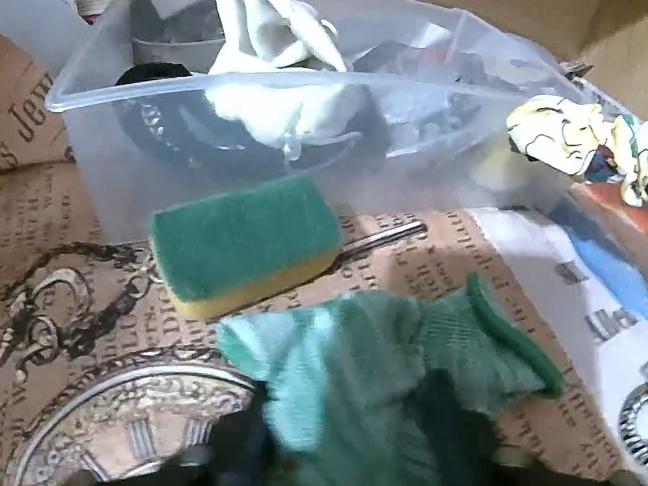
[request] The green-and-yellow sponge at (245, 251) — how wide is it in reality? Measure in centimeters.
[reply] 3.9 centimeters.
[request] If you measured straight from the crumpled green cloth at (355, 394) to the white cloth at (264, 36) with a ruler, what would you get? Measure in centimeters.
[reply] 13.9 centimeters.
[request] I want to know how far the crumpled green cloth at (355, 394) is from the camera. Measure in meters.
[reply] 0.103 meters.
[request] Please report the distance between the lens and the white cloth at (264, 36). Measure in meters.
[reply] 0.138 meters.
